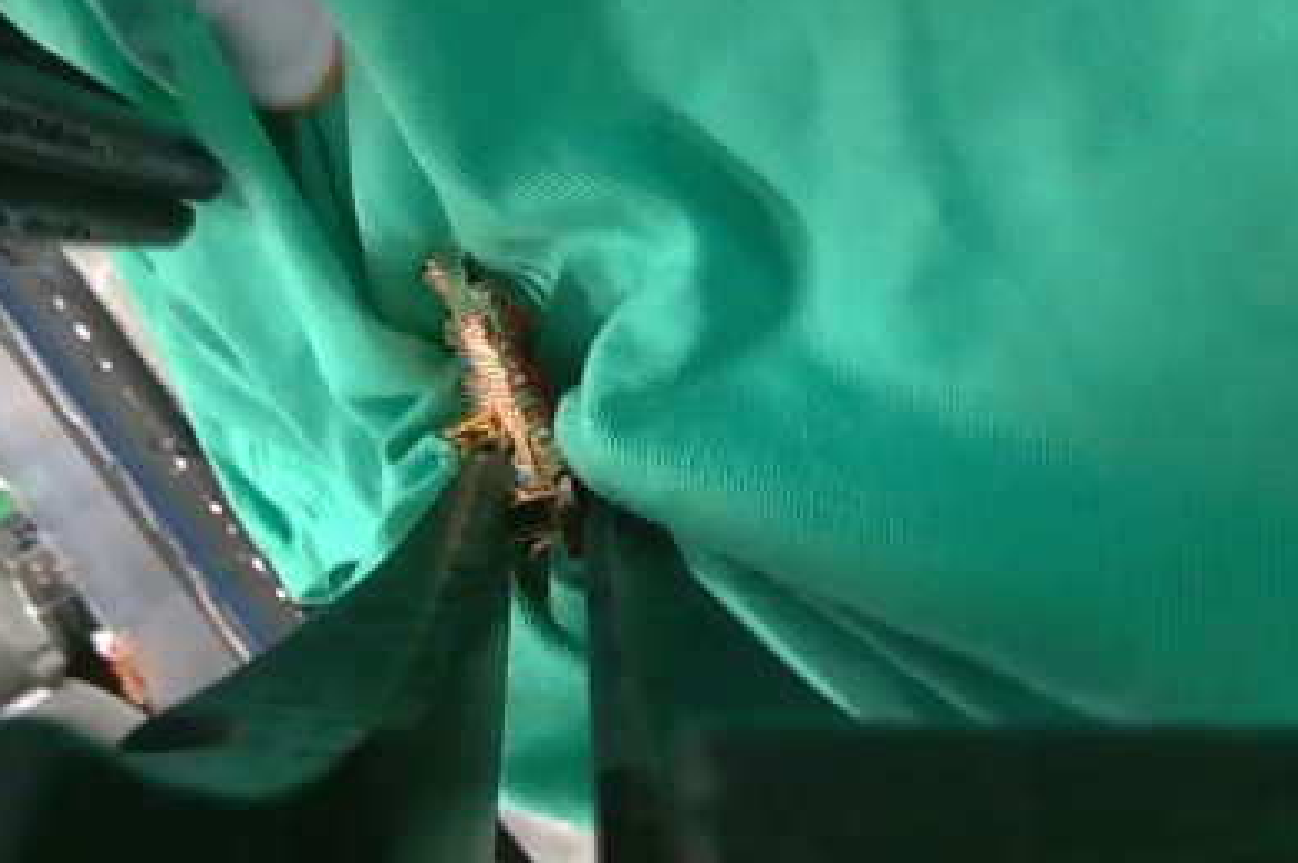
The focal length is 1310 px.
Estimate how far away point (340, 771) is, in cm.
6.3
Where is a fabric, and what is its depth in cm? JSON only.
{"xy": [1000, 8], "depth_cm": 8.4}
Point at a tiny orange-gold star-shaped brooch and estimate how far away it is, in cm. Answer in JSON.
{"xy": [489, 330], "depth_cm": 14.9}
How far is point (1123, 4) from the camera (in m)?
0.08
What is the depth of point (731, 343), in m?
0.12
